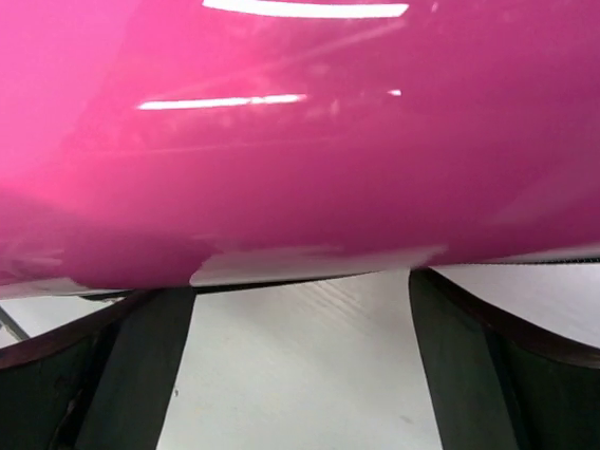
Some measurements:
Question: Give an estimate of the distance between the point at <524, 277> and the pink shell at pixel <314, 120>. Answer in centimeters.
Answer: 21.5 cm

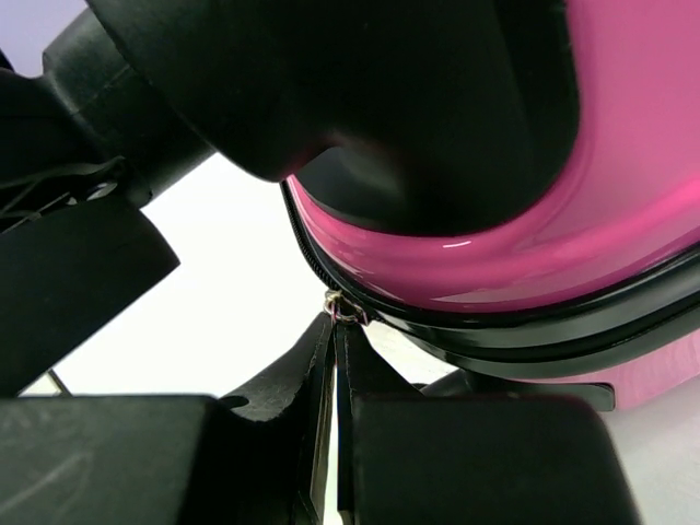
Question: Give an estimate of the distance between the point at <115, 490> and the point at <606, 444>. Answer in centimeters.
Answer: 3.3 cm

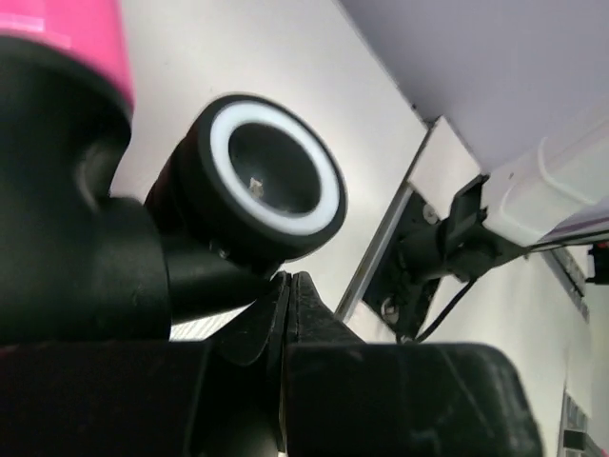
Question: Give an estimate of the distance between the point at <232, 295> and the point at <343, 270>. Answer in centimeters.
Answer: 29.1 cm

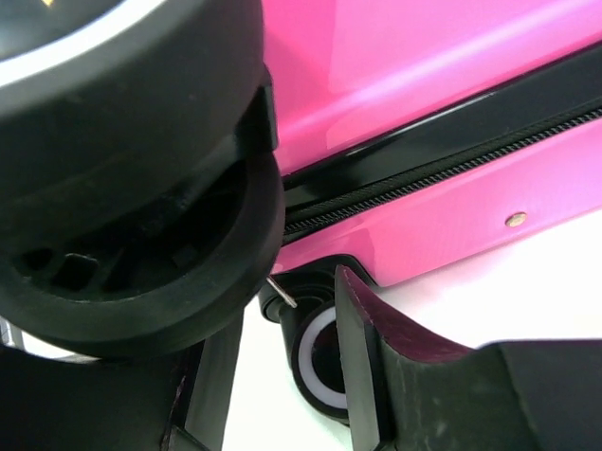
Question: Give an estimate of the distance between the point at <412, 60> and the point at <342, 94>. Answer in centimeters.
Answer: 2.0 cm

